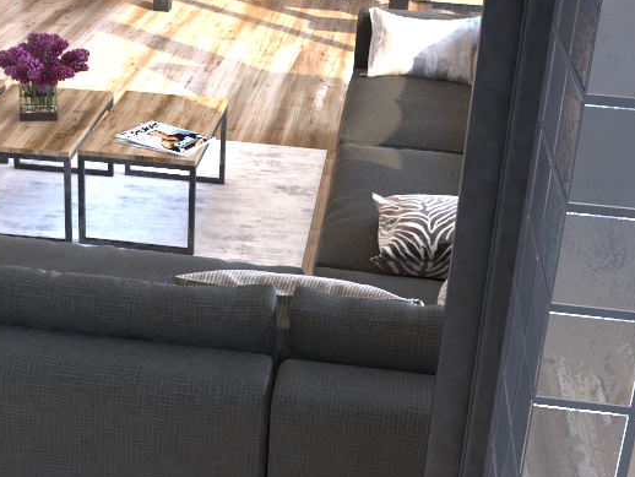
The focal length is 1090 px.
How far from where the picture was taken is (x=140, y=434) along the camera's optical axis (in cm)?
203

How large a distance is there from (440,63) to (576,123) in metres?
3.99

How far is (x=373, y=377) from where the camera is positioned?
2.04 metres

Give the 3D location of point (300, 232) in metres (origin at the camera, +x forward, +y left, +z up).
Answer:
(3.92, 0.06, 0.02)

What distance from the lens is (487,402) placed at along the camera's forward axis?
0.68m

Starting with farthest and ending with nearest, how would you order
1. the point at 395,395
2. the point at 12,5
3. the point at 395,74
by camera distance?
the point at 12,5 > the point at 395,74 > the point at 395,395

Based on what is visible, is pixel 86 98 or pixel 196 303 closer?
pixel 196 303

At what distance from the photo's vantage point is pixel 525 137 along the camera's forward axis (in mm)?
608

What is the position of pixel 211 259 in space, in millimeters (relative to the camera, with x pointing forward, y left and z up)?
(2902, 284, -55)

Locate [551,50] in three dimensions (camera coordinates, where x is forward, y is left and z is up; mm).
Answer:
(572, -122, 99)

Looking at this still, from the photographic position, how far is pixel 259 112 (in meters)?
5.08

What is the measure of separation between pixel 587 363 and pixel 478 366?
0.53 feet

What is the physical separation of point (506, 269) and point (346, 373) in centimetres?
142

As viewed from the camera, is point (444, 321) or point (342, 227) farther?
point (342, 227)

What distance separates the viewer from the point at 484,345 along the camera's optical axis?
0.67 meters

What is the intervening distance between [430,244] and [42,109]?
1.62 meters

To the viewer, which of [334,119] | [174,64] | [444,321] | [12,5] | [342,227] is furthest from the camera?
[12,5]

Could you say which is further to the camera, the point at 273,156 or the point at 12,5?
the point at 12,5

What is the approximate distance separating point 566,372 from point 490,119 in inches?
7.1

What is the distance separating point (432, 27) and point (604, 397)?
4.02 metres

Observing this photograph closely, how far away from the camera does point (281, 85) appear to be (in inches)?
216

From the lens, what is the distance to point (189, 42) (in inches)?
240

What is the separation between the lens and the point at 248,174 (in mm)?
4370
